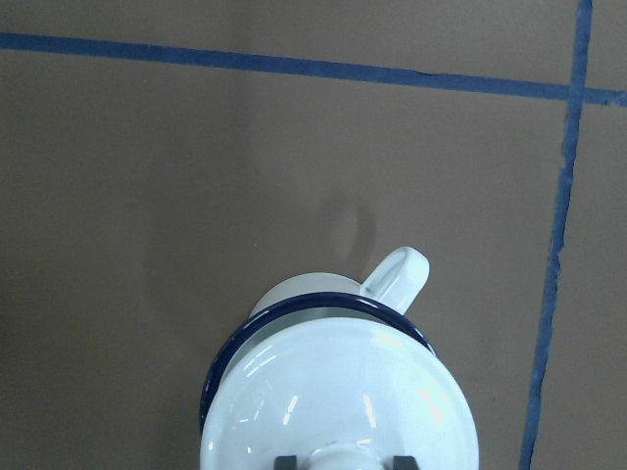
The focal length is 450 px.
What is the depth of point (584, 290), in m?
0.298
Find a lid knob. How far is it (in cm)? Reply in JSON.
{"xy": [338, 456], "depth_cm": 15.2}
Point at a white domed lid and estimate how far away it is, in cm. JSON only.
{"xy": [343, 401], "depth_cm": 16.2}
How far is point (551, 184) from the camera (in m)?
0.292
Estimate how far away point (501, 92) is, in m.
0.286
